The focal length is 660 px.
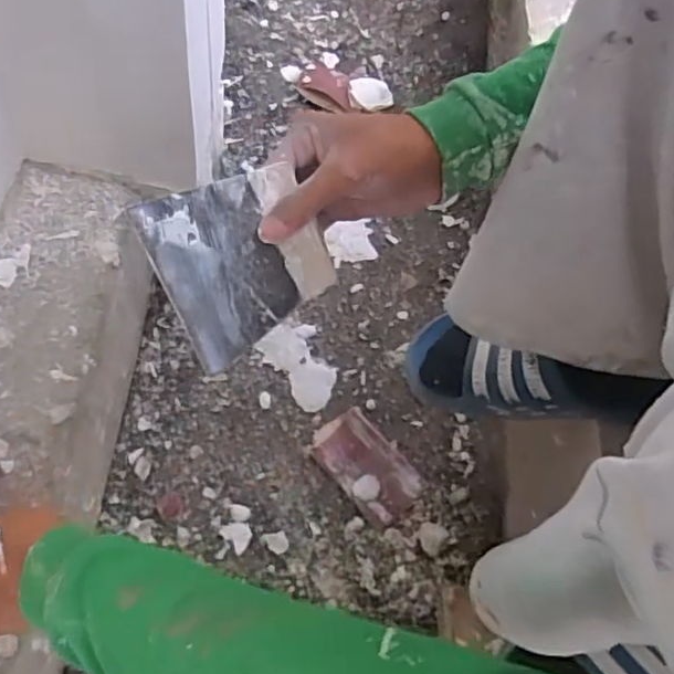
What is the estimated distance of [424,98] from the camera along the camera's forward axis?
1.036 metres

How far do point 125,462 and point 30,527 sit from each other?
316mm

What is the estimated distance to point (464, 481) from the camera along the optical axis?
32.36 inches

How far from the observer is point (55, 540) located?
0.403 m

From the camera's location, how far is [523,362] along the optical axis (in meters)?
0.577

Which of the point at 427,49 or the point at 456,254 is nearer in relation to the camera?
the point at 456,254

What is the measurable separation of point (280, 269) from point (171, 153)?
1.054 ft

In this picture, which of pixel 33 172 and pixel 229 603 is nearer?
pixel 229 603

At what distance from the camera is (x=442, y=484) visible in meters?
0.824

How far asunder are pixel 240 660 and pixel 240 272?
20.0cm

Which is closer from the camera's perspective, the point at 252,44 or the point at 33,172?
the point at 33,172

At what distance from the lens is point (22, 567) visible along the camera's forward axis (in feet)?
1.337

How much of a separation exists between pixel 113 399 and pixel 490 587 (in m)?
0.442

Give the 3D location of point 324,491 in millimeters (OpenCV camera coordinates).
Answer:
(-21, 175, 801)

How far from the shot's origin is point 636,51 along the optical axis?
29.5 centimetres

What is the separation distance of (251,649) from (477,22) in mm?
1014

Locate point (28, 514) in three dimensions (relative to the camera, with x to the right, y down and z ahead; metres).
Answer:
(-0.220, 0.124, 0.457)

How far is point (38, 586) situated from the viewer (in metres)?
0.401

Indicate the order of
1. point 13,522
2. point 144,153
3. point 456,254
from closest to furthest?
point 13,522 → point 144,153 → point 456,254

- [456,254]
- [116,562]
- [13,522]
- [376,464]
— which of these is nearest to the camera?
[116,562]

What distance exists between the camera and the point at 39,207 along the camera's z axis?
0.661 m

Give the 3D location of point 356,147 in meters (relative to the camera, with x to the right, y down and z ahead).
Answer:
(0.010, -0.111, 0.377)

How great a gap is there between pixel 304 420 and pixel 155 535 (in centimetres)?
22.0
